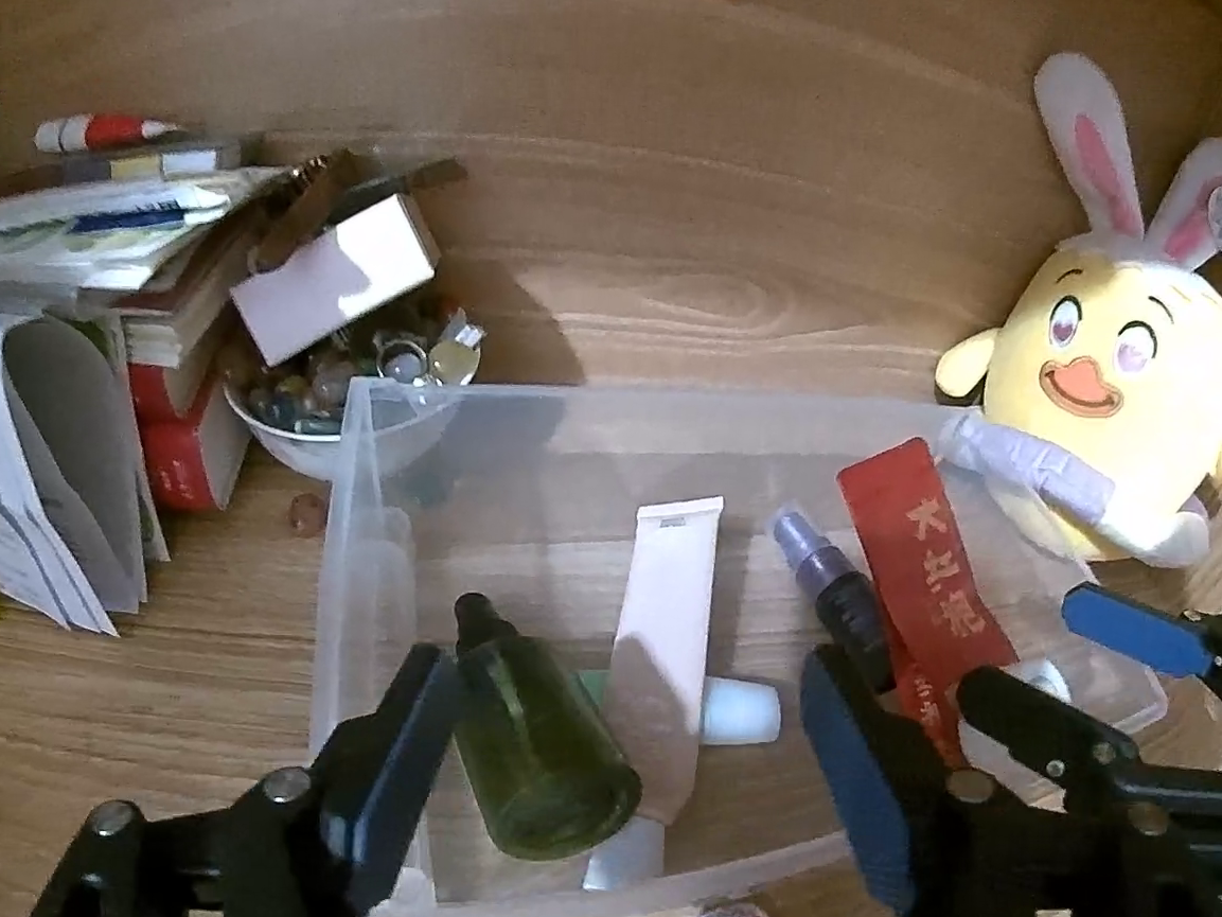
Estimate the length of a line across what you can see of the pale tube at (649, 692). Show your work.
True span ≈ 3.0 cm
Opposite edges: (607, 688), (701, 699)
Apparent span = √((701 - 607)² + (699 - 688)²) = 95 px
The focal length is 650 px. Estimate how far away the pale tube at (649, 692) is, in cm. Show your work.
Distance = focal length · true span / apparent span = 650 · 3.0 / 95 = 20.5 cm
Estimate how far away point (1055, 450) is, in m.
0.263
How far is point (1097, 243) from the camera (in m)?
0.266
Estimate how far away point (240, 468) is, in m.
0.247
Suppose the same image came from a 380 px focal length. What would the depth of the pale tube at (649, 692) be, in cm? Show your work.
Distance = focal length · true span / apparent span = 380 · 3.0 / 95 = 12.0 cm
